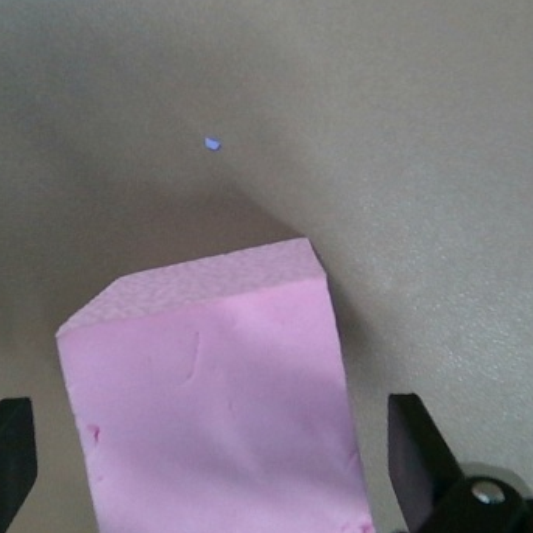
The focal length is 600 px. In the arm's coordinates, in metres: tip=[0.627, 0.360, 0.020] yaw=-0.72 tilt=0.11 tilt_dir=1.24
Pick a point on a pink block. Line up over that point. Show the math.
Pink block: pixel (205, 376)
Where the gripper would land: (212, 403)
Offset right in the picture ≈ 0.002 m
Offset up in the picture ≈ 0.019 m
Picture right, in the arm's axes = (cos(yaw), sin(yaw)) = (cos(-0.72), sin(-0.72)) = (0.752, -0.659)
Picture up, in the arm's axes = (-sin(yaw), cos(yaw)) = (0.659, 0.752)
Move = offset right × picture right + offset up × picture up = 0.002 × (0.752, -0.659) + 0.019 × (0.659, 0.752) = (0.014, 0.013) m
New position = tip + move = (0.627, 0.360) + (0.014, 0.013) = (0.641, 0.373) m
Distance to move = √(0.014² + 0.013²) = 0.019 m
Lined up already (within 0.02 m)? 0.019 < 0.02, so yes
